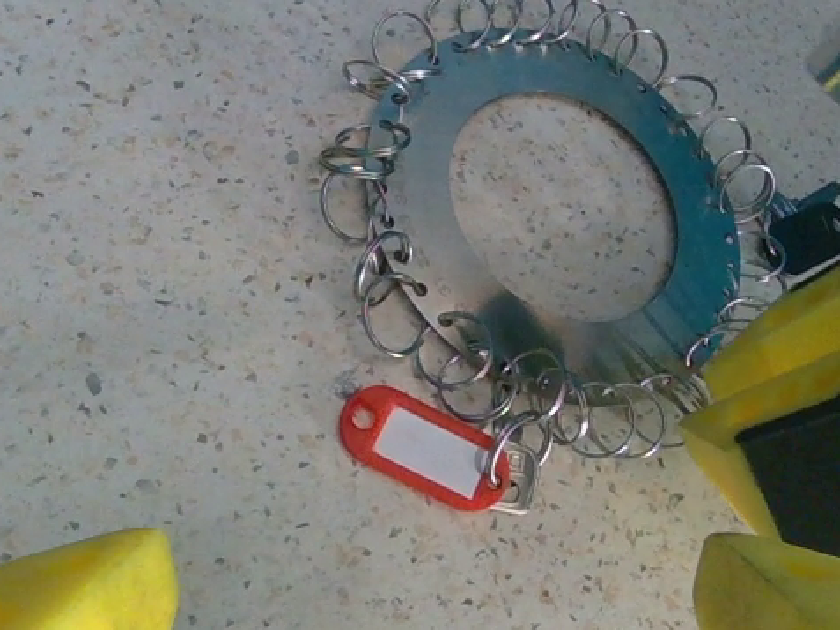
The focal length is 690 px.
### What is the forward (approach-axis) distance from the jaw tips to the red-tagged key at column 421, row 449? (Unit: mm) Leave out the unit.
82

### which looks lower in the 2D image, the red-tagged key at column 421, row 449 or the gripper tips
the gripper tips

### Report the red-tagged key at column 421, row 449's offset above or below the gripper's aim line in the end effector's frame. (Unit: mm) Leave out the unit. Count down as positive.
44

